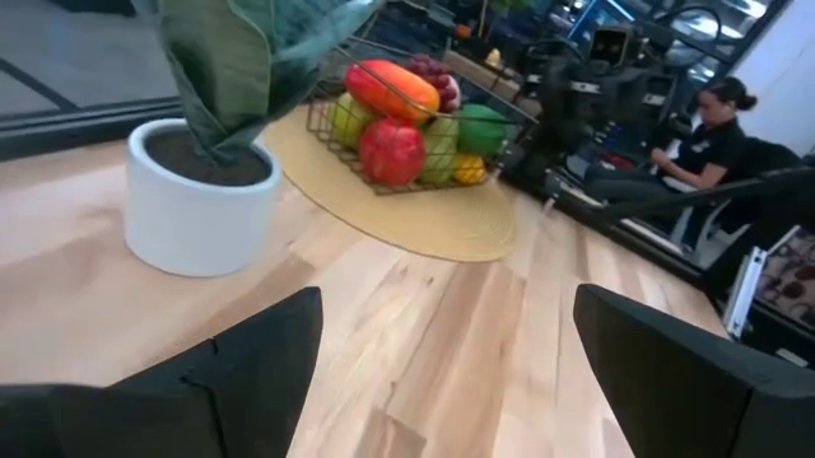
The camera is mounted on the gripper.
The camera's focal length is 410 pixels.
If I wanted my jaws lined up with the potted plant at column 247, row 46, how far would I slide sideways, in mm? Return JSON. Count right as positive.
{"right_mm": -100}
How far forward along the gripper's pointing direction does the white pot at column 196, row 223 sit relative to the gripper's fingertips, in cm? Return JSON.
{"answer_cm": 15.1}
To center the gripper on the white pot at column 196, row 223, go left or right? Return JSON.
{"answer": "left"}
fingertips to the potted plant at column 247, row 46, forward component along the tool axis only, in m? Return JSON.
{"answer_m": 0.149}
